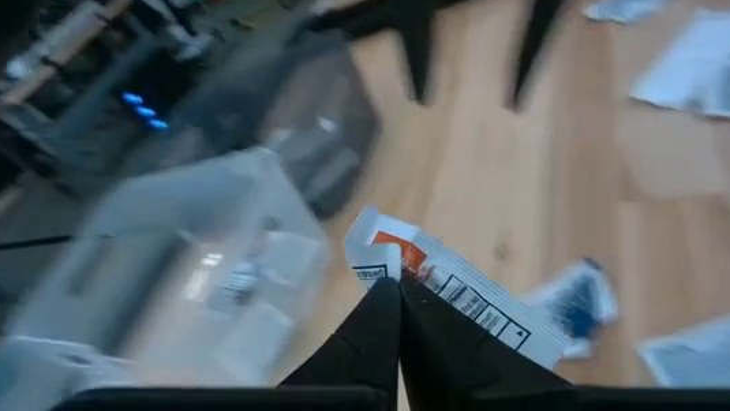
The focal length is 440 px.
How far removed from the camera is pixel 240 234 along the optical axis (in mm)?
230

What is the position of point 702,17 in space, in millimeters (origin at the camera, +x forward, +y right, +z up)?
(289, 216, 121)

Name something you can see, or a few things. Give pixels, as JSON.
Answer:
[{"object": "white packet", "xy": [452, 295]}]

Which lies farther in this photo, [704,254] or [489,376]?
[704,254]

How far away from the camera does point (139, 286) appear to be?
0.372 meters

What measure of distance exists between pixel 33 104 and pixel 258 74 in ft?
10.029

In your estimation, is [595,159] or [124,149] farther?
[124,149]

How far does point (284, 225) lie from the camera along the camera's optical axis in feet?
0.870

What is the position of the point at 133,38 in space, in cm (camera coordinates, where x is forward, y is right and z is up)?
(331.4, -173.9, 124.5)

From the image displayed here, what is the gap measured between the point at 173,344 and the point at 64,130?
10.641ft

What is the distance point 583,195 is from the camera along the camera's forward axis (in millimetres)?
241

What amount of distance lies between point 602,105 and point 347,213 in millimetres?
183

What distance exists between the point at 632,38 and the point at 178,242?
392 millimetres

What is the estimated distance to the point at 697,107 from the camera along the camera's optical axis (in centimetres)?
24.4

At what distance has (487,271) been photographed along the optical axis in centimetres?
23.9

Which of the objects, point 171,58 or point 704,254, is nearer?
point 704,254

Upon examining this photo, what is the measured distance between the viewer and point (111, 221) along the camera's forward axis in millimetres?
355

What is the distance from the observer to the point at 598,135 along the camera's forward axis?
0.265m
